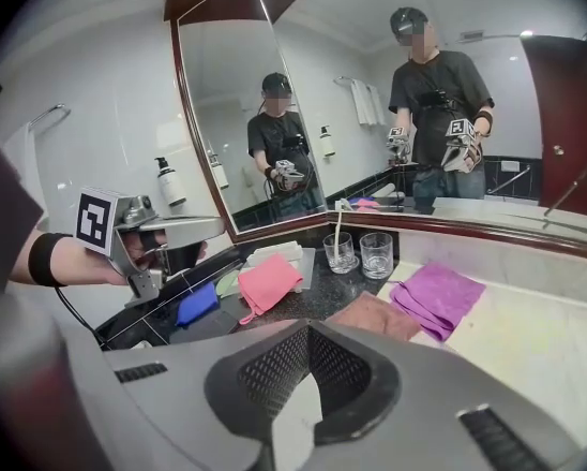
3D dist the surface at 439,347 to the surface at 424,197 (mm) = 836
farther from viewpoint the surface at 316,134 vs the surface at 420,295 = surface at 316,134
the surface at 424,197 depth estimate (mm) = 713
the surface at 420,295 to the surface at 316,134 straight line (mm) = 887
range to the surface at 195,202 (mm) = 541
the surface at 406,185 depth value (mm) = 1382
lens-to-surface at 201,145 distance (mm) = 507
